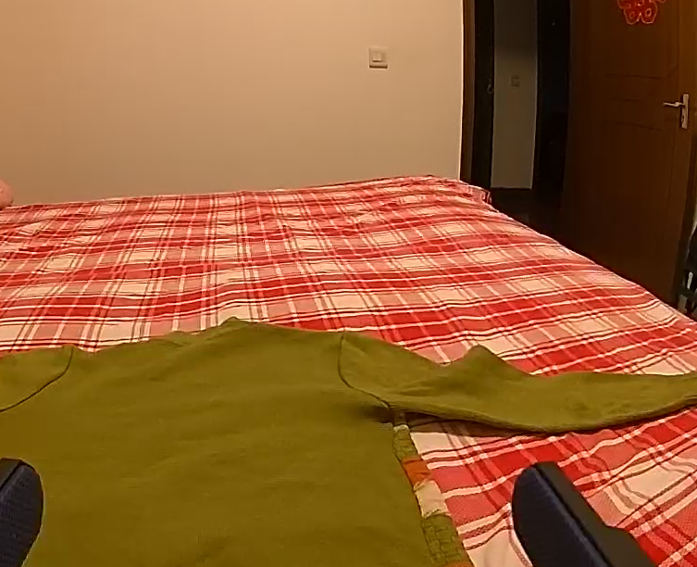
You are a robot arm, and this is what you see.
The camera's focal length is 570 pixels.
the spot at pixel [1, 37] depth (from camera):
185 cm
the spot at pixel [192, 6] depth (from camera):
211 cm
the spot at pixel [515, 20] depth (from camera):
410 cm
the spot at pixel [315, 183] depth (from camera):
249 cm
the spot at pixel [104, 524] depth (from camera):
37 cm
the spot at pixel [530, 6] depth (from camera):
409 cm
